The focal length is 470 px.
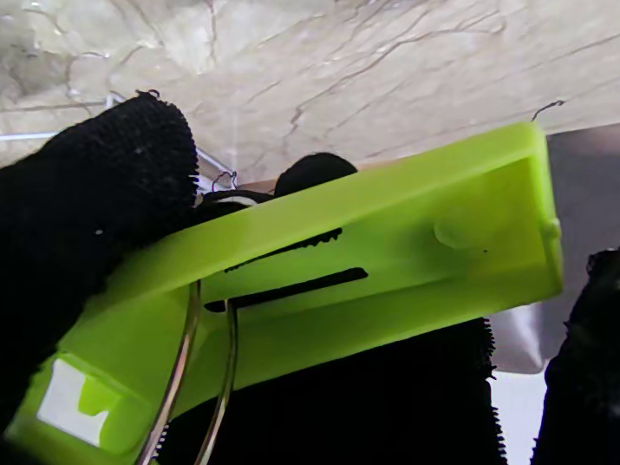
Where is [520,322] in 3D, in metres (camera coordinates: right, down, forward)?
(0.188, 0.080, 0.411)

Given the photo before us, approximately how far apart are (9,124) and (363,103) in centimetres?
31.6

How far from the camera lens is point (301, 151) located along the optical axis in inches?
19.49

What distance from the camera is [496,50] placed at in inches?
11.22

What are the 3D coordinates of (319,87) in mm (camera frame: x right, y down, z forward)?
(8, -106, 347)

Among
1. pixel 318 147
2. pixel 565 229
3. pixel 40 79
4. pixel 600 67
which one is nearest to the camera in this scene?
pixel 600 67

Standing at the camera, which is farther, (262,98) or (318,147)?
(318,147)

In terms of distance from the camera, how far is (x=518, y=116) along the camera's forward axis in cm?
38.9

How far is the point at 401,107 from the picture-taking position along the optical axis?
1.243 ft

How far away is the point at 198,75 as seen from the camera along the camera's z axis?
0.331 meters

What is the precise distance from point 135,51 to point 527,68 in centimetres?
25.2

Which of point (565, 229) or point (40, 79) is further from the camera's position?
point (565, 229)

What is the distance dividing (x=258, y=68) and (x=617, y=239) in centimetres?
32.6

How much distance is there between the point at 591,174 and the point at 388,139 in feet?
0.615

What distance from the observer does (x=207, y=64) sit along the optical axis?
0.934 ft

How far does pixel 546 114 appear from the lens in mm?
383

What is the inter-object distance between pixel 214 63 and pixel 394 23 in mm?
108

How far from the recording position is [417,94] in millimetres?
355

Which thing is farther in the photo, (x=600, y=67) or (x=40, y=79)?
(x=40, y=79)

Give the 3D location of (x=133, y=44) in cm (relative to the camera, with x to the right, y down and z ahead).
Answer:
(-10.3, -11.0, 28.5)

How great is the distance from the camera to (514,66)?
30.4cm

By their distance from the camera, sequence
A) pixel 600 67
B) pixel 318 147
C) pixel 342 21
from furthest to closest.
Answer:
pixel 318 147 > pixel 600 67 > pixel 342 21

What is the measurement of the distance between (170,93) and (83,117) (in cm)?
9.9
